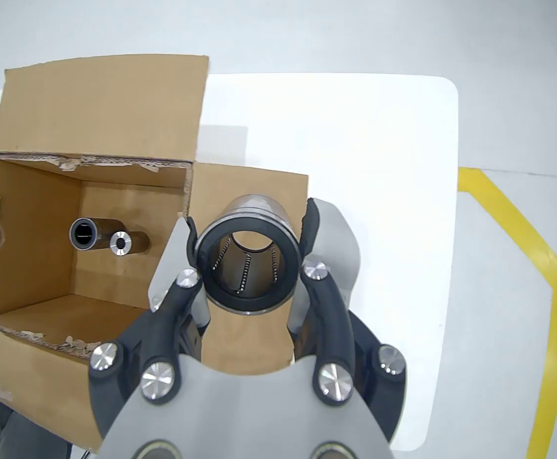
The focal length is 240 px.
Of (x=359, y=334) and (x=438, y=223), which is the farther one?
(x=438, y=223)

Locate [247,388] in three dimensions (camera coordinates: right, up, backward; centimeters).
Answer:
(-0.8, -4.0, -5.9)

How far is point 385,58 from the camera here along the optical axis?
3.099 feet

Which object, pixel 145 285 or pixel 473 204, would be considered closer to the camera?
pixel 145 285

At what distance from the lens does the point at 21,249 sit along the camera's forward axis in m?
0.31

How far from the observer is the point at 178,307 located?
0.258 ft

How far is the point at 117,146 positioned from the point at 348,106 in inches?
13.33

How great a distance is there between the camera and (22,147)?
243mm

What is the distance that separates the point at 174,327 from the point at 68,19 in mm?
1863

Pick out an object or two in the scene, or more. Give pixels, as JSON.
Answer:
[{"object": "smooth hollow metal cylinder", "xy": [250, 256]}]

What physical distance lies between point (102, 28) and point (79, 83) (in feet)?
4.34

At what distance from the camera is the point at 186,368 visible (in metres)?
0.06

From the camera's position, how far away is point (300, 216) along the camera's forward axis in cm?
23.5

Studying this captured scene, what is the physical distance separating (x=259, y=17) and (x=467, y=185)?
1.12 m

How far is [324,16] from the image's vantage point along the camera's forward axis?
3.148 ft

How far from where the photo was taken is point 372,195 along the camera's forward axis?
1.235 feet

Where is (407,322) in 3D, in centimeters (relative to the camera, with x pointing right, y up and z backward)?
(19.4, -14.2, -37.2)

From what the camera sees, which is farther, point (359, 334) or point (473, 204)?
point (473, 204)
